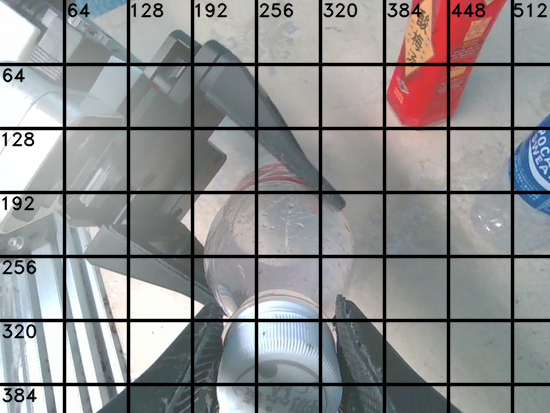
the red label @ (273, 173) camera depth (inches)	6.4
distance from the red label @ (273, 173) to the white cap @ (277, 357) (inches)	3.9
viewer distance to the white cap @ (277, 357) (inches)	3.0
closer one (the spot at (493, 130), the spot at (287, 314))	spot at (287, 314)
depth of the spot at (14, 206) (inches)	3.5
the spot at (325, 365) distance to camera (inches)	3.1
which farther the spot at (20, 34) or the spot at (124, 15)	spot at (124, 15)
